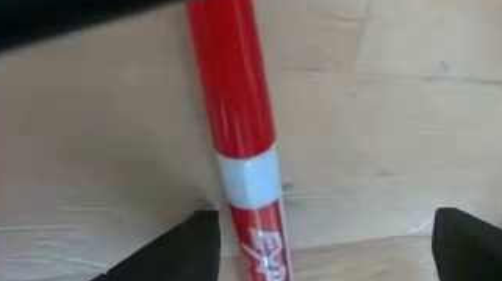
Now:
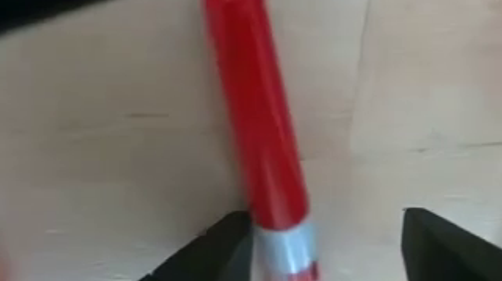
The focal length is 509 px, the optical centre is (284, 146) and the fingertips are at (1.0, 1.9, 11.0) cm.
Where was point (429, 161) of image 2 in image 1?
[431, 91]
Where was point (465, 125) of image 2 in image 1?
[471, 57]
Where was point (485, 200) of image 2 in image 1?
[483, 145]
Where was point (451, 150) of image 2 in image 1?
[454, 83]
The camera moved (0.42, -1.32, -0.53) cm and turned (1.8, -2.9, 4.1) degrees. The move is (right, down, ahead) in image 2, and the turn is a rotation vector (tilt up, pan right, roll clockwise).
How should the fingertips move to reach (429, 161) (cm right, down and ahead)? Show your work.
Match in image 1: (431, 91)
Lens distortion: small
With the camera's turn undone = (431, 91) rotated by (-1.8, 2.9, -4.1) degrees = (455, 95)
Disparity in y = 95 − 161 = -66 px
Pixels from centre = 95 − 146 = -51 px
Depth = (focal length × move down − pixels from centre × move ahead) / disparity = (509 × (-1.32) − (-51) × (-0.53)) / (-66) = (-671.88 − 27.03) / (-66) = -698.91 / (-66) = 10.6 cm
Right of the camera = (x − centre x) × depth / focal length = (429 − 284) × 10.6 / 509 = 3.0 cm
Down from the camera = (y − centre y) × depth / focal length = (161 − 146) × 10.6 / 509 = 0.3 cm
Offset = (right, down, depth) − fingertips = (3.0, 0.3, 10.6) − (1.0, 1.9, 11.0) = (2.0, -1.6, -0.4) cm
Between the fingers? maybe
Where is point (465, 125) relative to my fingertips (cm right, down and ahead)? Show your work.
Match in image 1: (471, 57)
Lens distortion: small
With the camera's turn undone = (471, 57) rotated by (-1.8, 2.9, -4.1) degrees = (493, 58)
Disparity in y = 58 − 125 = -67 px
Pixels from centre = 58 − 146 = -88 px
Depth = (focal length × move down − pixels from centre × move ahead) / disparity = (509 × (-1.32) − (-88) × (-0.53)) / (-67) = (-671.88 − 46.64) / (-67) = -718.52 / (-67) = 10.7 cm
Right of the camera = (x − centre x) × depth / focal length = (465 − 284) × 10.7 / 509 = 3.8 cm
Down from the camera = (y − centre y) × depth / focal length = (125 − 146) × 10.7 / 509 = -0.4 cm
Offset = (right, down, depth) − fingertips = (3.8, -0.4, 10.7) − (1.0, 1.9, 11.0) = (2.8, -2.3, -0.3) cm
Between the fingers? no
